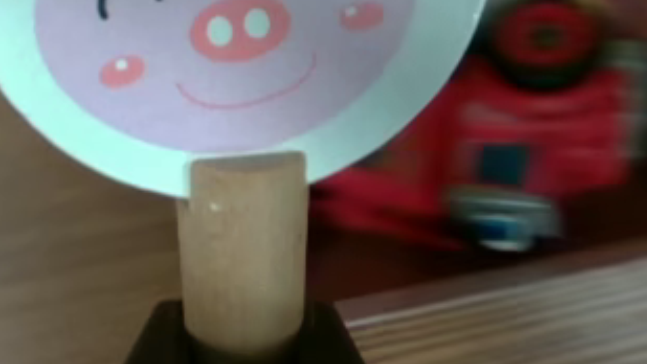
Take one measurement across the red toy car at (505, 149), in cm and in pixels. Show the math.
Actual size ≈ 8.9 cm
Edge pixels: (410, 239), (626, 37)
Apparent size = √((626 - 410)² + (239 - 37)²) = 296 px
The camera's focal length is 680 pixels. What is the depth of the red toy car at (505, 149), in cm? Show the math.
Depth = focal length · actual size / apparent size = 680 · 8.9 / 296 = 20.4 cm
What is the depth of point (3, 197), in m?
0.25
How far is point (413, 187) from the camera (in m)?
0.21
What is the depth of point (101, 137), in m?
0.07
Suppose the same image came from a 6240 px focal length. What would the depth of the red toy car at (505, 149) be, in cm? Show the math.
Depth = focal length · actual size / apparent size = 6240 · 8.9 / 296 = 187.6 cm
